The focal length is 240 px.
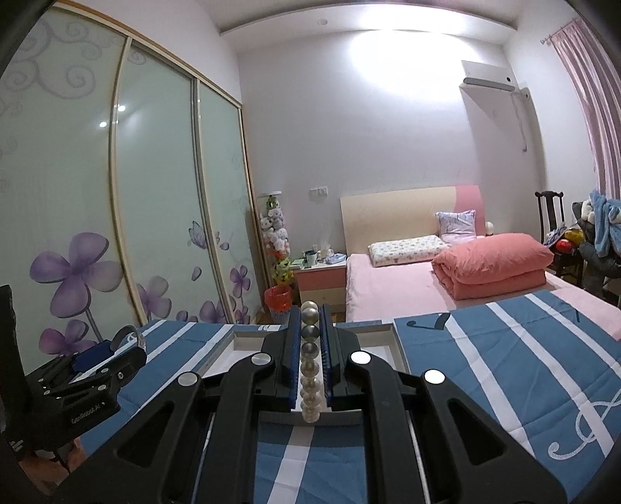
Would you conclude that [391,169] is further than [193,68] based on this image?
Yes

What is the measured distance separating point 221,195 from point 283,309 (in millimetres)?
1108

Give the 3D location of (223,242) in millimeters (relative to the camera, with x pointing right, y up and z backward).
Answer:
(-679, 78, -1797)

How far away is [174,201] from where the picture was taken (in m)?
1.291

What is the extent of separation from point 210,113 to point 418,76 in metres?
2.135

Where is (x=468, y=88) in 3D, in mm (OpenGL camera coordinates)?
(1769, 1835, -1767)

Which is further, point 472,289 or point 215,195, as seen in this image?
point 215,195

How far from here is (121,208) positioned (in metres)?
0.863

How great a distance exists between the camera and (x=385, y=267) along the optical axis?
178.8cm

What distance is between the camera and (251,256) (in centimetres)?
226.9

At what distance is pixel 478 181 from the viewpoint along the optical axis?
197.6 centimetres

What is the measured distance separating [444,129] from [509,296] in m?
1.831

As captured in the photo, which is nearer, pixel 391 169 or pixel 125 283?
pixel 125 283

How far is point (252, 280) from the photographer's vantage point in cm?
222.9

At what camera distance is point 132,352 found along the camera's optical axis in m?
0.143

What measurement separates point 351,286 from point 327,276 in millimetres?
512

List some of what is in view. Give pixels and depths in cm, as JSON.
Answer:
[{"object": "bed", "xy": [388, 287], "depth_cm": 143.5}]

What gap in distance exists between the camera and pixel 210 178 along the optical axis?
1.664m
